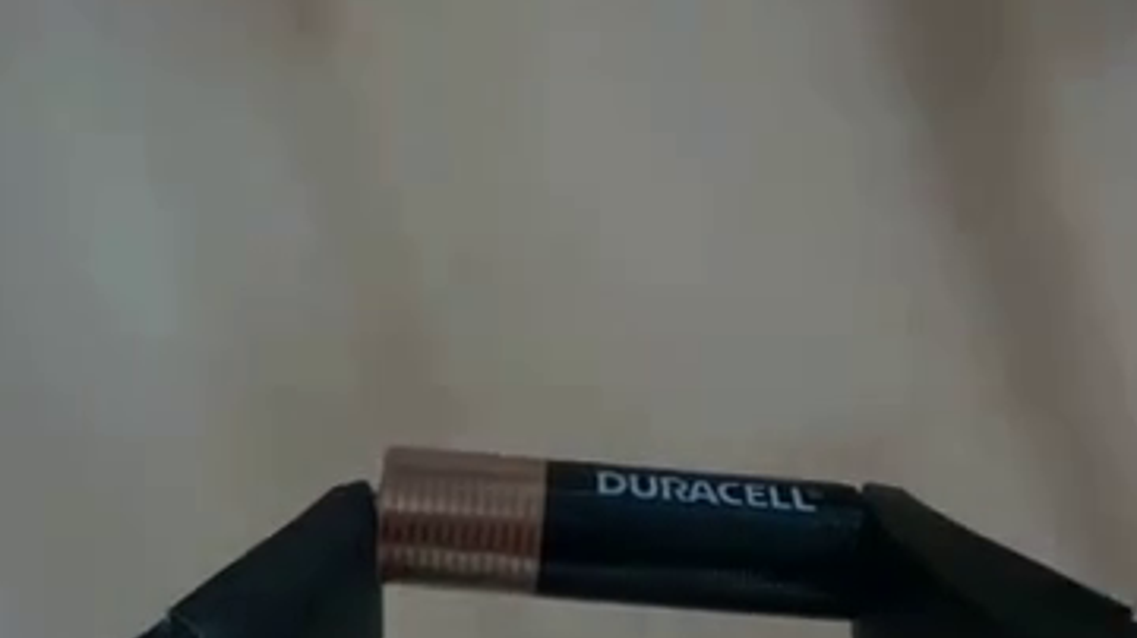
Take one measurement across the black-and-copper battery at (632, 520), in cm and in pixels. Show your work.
True size ≈ 1.3 cm
Edges: (626, 602), (637, 470)
Apparent size = sqrt((637 - 626)^2 + (602 - 470)^2) = 132 px
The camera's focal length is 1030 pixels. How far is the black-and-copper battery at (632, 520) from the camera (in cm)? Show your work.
Depth = focal length * true size / apparent size = 1030 * 1.3 / 132 = 10.1 cm
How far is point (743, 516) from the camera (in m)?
0.098
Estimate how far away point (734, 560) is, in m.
0.097
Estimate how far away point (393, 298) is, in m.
0.200
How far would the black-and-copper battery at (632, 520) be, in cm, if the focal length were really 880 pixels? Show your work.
Depth = focal length * true size / apparent size = 880 * 1.3 / 132 = 8.7 cm
